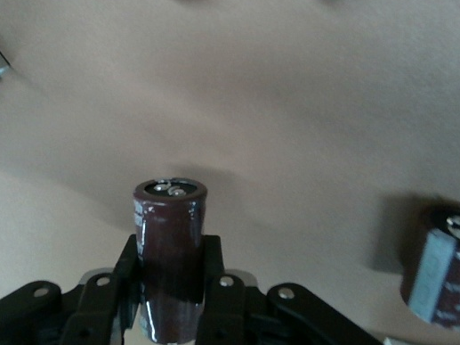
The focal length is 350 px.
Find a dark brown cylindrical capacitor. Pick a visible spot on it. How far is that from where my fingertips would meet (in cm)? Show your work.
Where the fingertips would meet: at (173, 267), depth ~ 16.4 cm
Dark brown cylindrical capacitor: at (169, 204), depth ~ 13.2 cm
Forward = object depth - fingertip depth = 13.2 - 16.4 = -3.2 cm
Right of the fingertips ~ 0.1 cm
Down from the fingertips ~ -3.6 cm
Straight-line distance = sqrt(forward**2 + right**2 + down**2) = sqrt((-3.2)**2 + 0.1**2 + (-3.6)**2) = 4.8 cm
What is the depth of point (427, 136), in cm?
14.9
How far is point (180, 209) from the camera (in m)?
0.133
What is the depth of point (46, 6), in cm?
15.4
